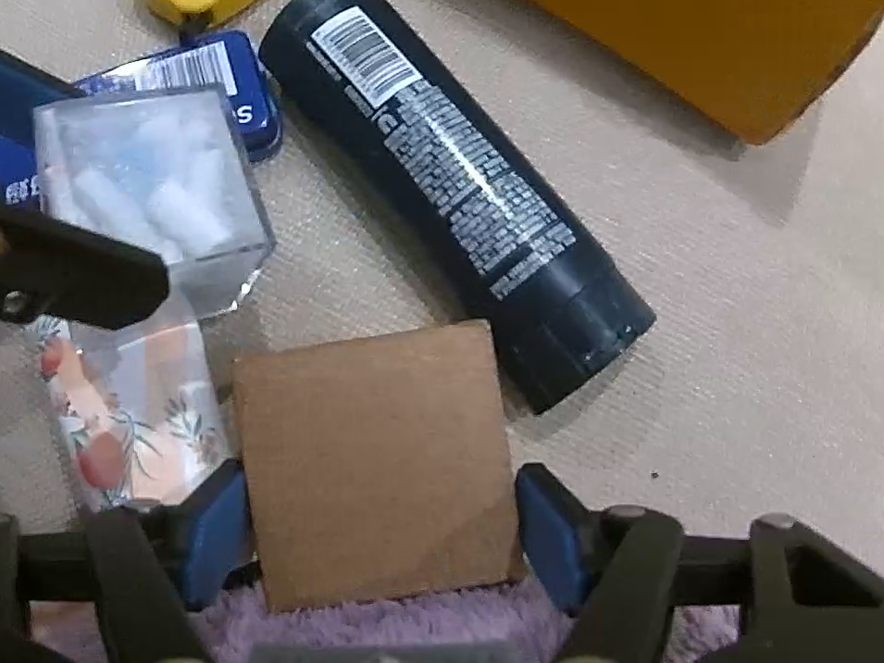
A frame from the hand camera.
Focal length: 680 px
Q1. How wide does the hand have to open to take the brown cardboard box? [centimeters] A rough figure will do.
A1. Maybe 5 centimetres.

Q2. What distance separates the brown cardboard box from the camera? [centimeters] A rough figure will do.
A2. The depth is 12 centimetres.

